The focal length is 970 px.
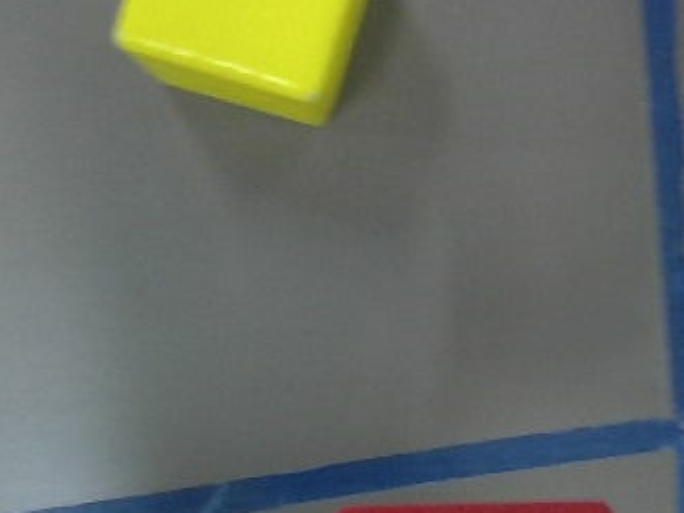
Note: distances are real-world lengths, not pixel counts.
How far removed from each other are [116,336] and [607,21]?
0.165m

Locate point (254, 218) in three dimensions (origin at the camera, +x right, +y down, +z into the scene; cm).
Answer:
(-2.5, -1.0, 27.7)

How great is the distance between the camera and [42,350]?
27.9 centimetres

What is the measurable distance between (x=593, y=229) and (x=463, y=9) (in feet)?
0.235

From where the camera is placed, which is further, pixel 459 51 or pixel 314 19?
pixel 459 51

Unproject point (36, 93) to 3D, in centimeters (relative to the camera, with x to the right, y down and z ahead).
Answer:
(-8.4, -4.5, 27.9)

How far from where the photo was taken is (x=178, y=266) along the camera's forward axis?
0.278 meters

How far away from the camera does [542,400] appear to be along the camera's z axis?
0.902ft

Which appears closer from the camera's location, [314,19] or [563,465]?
[314,19]

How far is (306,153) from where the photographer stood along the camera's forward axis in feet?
0.908

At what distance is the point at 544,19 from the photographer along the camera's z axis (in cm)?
27.5

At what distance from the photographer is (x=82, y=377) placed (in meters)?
0.279

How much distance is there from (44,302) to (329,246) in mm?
82

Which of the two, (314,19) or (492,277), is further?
(492,277)

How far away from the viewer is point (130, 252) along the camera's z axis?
10.96 inches

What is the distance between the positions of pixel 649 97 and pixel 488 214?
0.056 m

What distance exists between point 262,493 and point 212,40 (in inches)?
4.99

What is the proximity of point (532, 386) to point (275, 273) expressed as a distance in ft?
0.264

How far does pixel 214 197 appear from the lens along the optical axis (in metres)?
0.278

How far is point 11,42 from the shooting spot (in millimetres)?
279

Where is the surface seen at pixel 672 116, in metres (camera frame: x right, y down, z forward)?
(0.094, -0.040, 0.274)
